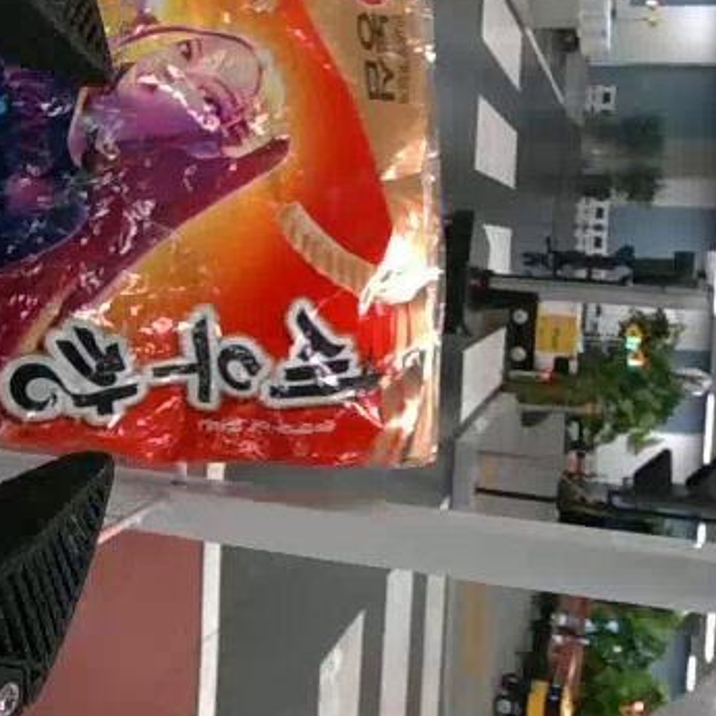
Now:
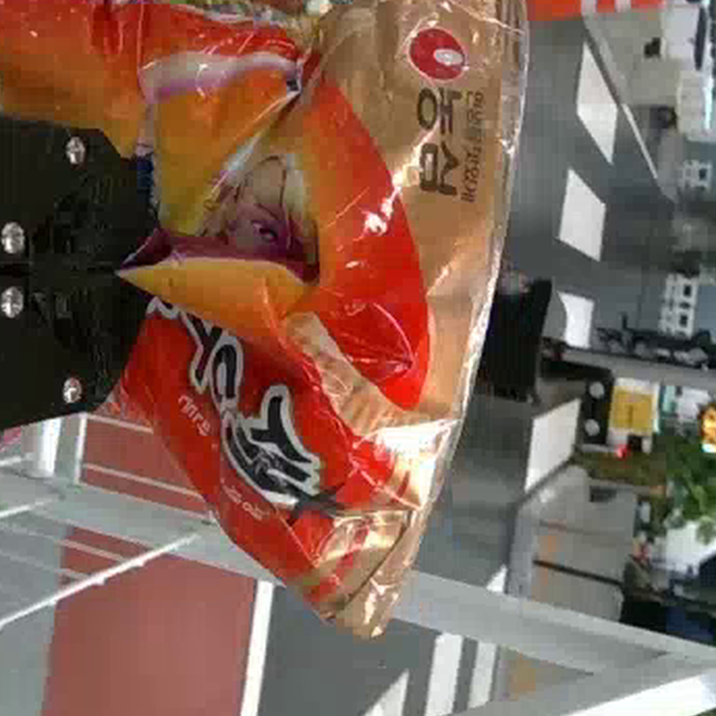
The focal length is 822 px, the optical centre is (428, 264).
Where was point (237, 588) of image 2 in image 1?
[182, 552]
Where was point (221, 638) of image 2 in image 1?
[170, 605]
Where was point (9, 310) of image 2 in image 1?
out of view
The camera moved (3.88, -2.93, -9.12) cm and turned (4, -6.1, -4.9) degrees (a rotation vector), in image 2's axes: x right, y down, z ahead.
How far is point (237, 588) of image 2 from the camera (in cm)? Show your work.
In image 1: (182, 552)
Lens distortion: small
With the camera's turn undone = (182, 552) rotated by (-4, 6.1, 4.9) degrees = (244, 591)
Disparity in x = 244 - 237 = 7 px, too small to triangulate
Depth: about 244.5 cm
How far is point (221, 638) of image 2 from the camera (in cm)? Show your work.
In image 1: (170, 605)
Lens distortion: small
With the camera's turn undone = (170, 605) rotated by (-4, 6.1, 4.9) degrees = (227, 643)
Disparity in x = 227 - 221 = 6 px, too small to triangulate
Depth: about 237.4 cm
